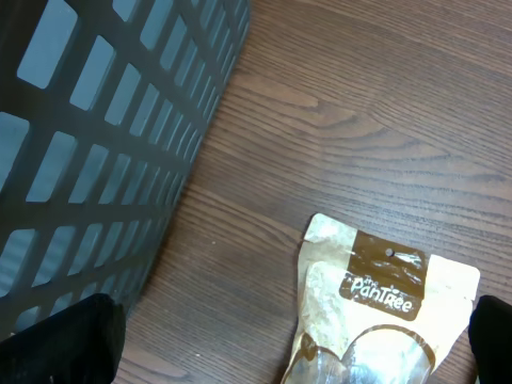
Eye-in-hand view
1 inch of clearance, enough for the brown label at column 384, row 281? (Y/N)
N.
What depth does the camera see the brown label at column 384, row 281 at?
11.9 inches.
